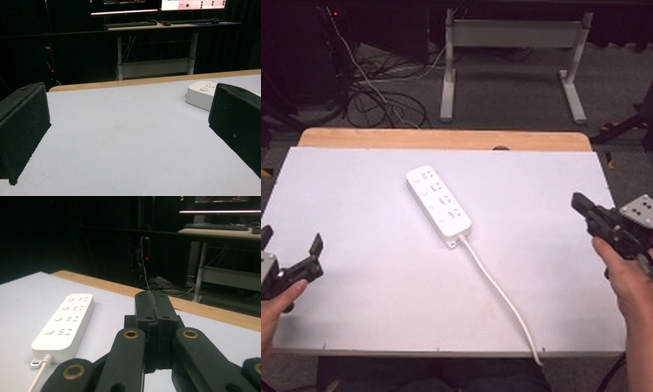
(1) Check whether the spot at pixel (191, 63) lies at a greater depth than the power strip seen at (202, 94). Return a boolean.
Solution: True
(2) Report the depth value at the spot at pixel (77, 186). Give it in m.
Solution: 0.19m.
(3) How far does the camera sit from the spot at pixel (94, 174), in m?
Solution: 0.21m.
(4) Is the spot at pixel (129, 75) located more distant from the camera compared to the spot at pixel (91, 11)? Return a boolean.
Solution: True
